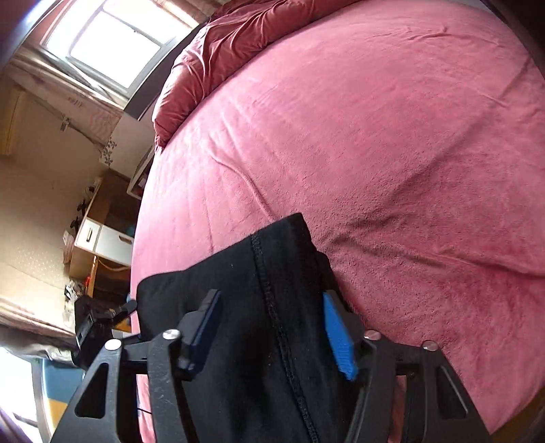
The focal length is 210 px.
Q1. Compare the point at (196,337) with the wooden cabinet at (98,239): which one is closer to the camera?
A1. point at (196,337)

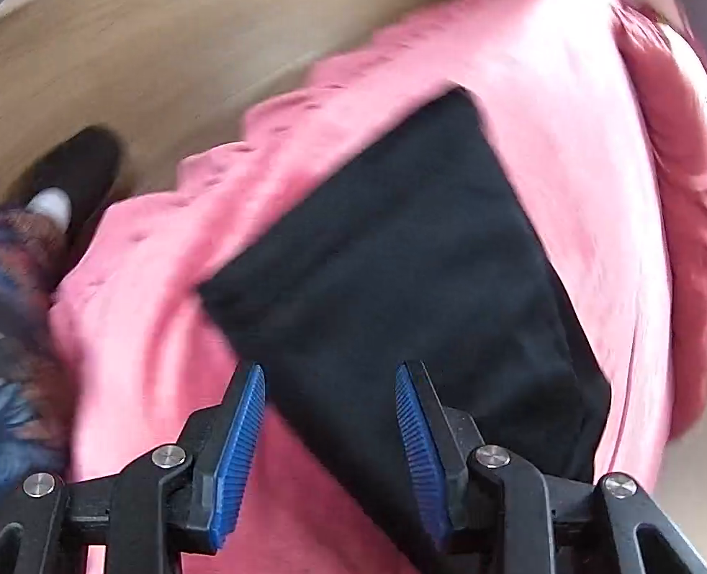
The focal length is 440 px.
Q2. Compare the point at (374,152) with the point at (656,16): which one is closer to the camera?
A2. point at (374,152)

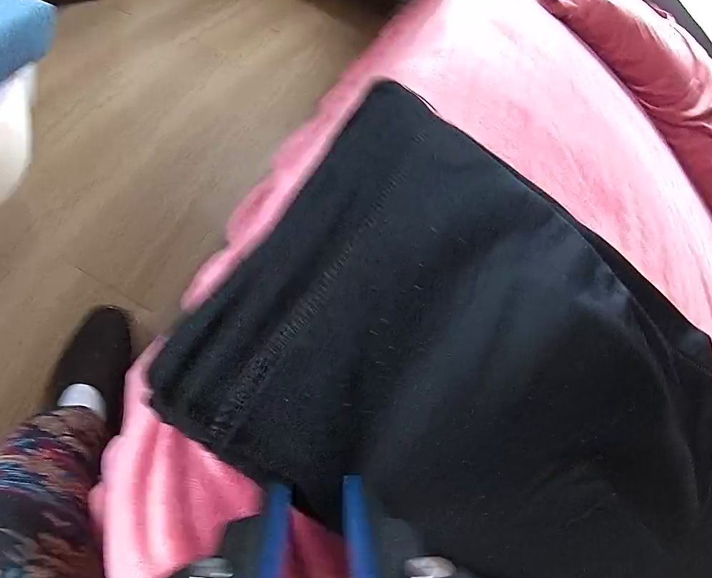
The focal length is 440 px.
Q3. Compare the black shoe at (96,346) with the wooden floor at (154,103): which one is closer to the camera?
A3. black shoe

